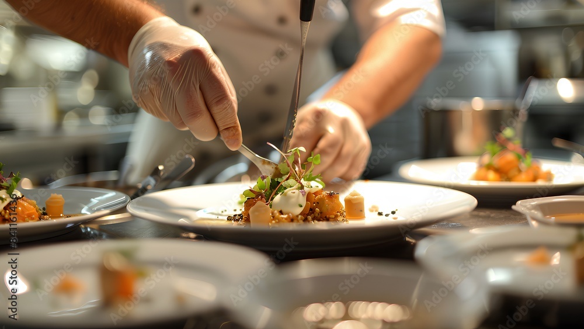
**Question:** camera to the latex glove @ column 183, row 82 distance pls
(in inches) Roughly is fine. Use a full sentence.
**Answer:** Along the camera's viewing axis, the latex glove @ column 183, row 82 is 28 in out.

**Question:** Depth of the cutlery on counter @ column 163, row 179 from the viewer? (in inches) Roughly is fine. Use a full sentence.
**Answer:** The image puts the cutlery on counter @ column 163, row 179 at a depth of 32 in.

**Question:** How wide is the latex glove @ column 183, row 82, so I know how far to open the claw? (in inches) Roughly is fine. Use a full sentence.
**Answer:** Measured across, the latex glove @ column 183, row 82 comes to 3 in.

